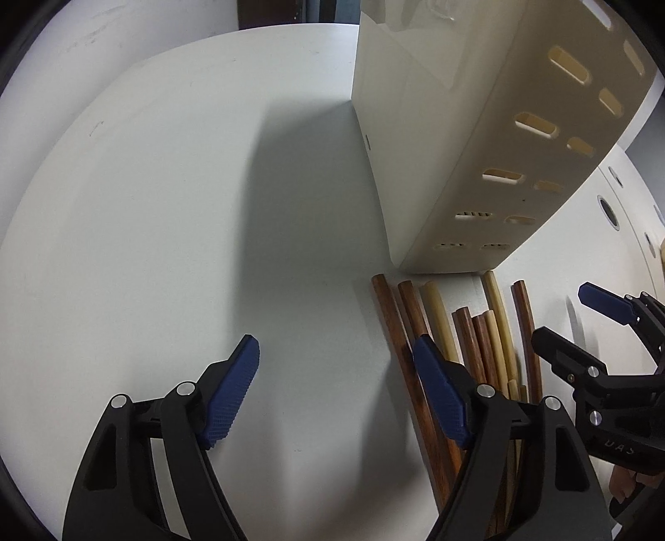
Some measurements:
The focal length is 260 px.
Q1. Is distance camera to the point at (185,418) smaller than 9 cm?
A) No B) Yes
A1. B) Yes

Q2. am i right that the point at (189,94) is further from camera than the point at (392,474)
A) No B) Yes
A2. B) Yes

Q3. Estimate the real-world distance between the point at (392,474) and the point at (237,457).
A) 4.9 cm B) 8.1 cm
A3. B) 8.1 cm

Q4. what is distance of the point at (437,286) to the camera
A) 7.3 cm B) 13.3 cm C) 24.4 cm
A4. B) 13.3 cm

